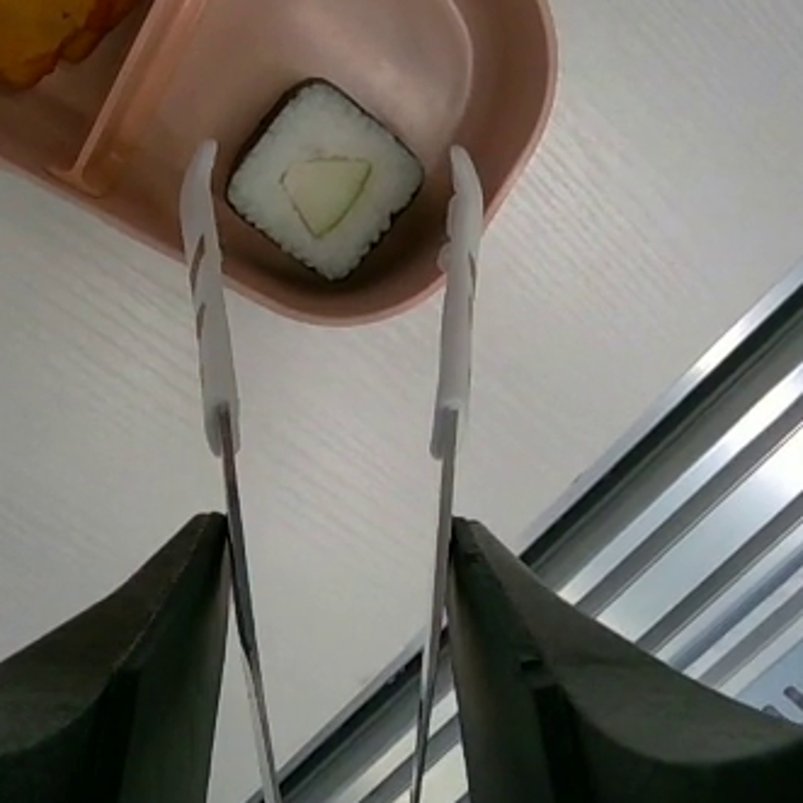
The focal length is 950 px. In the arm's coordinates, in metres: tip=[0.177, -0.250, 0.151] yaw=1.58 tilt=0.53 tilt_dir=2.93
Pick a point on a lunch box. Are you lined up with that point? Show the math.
Lunch box: at (498, 44)
Where the gripper would land: (288, 316)
Offset right in the picture ≈ 0.054 m
Offset up in the picture ≈ 0.077 m
Picture right, in the arm's axes = (cos(yaw), sin(yaw)) = (cos(1.58), sin(1.58)) = (-0.009, 1.000)
Picture up, in the arm's axes = (-sin(yaw), cos(yaw)) = (-1.000, -0.009)
Move = offset right × picture right + offset up × picture up = 0.054 × (-0.009, 1.000) + 0.077 × (-1.000, -0.009) = (-0.077, 0.053) m
Target = tip + move = (0.177, -0.250) + (-0.077, 0.053) = (0.100, -0.197) m
Length of the move = √((-0.077)² + 0.053²) = 0.093 m
Lined up (within 0.02 m)? 0.093 ≥ 0.02, so no
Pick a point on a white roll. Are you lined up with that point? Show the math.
White roll: at (323, 183)
Where the gripper would land: (288, 316)
Offset right in the picture ≈ 0.007 m
Offset up in the picture ≈ 0.042 m
Picture right, in the arm's axes = (cos(yaw), sin(yaw)) = (cos(1.58), sin(1.58)) = (-0.009, 1.000)
Picture up, in the arm's axes = (-sin(yaw), cos(yaw)) = (-1.000, -0.009)
Move = offset right × picture right + offset up × picture up = 0.007 × (-0.009, 1.000) + 0.042 × (-1.000, -0.009) = (-0.042, 0.007) m
Target = tip + move = (0.177, -0.250) + (-0.042, 0.007) = (0.135, -0.243) m
Length of the move = √((-0.042)² + 0.007²) = 0.043 m
Lined up (within 0.02 m)? 0.043 ≥ 0.02, so no
